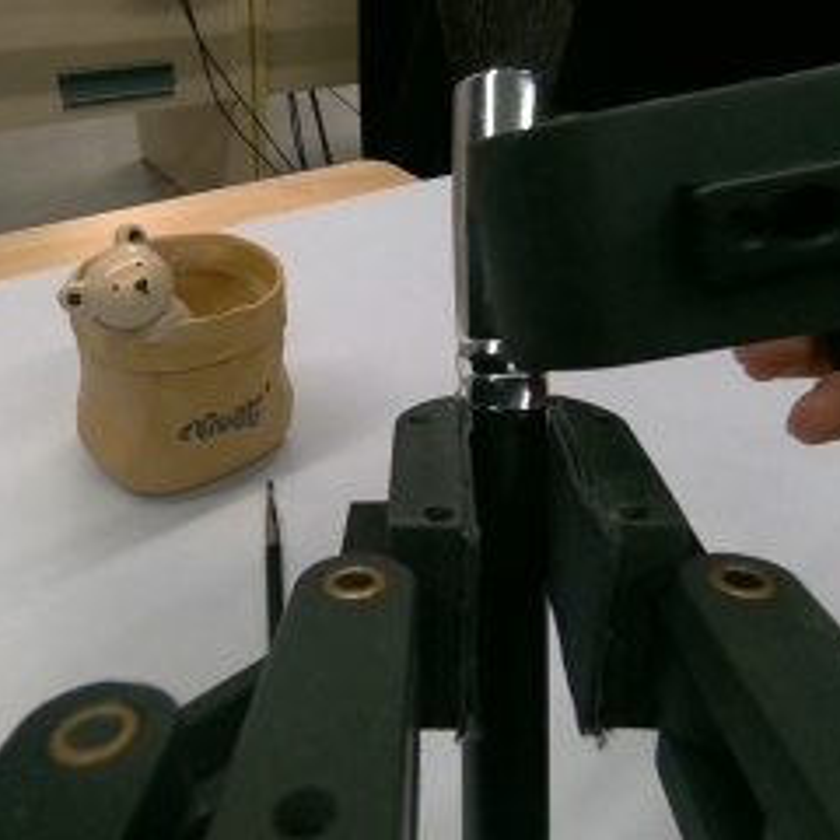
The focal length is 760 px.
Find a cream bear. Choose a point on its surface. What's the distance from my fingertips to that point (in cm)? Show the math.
Where the fingertips would meet: at (492, 470), depth: about 11.4 cm
Cream bear: at (113, 292), depth: about 23.5 cm
Ahead = object depth - fingertip depth = 23.5 - 11.4 = 12.1 cm
Right of the fingertips: about -10.7 cm
Down from the fingertips: about -4.7 cm
Straight-line distance = sqrt(ahead^2 + right^2 + down^2) = sqrt(12.1^2 + (-10.7)^2 + (-4.7)^2) = 16.8 cm
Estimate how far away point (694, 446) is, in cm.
35.7
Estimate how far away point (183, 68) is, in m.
1.46
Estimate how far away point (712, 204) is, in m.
0.07
